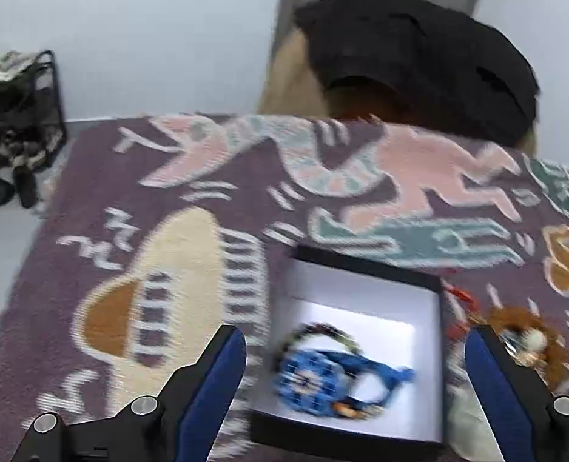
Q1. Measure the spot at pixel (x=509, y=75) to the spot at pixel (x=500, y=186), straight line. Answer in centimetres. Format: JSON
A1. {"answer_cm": 28.6}

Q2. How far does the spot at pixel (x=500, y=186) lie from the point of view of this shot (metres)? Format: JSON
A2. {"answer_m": 0.423}

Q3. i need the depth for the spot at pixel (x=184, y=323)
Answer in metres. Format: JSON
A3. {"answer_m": 0.253}

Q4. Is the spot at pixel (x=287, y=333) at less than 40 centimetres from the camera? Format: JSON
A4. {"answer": true}

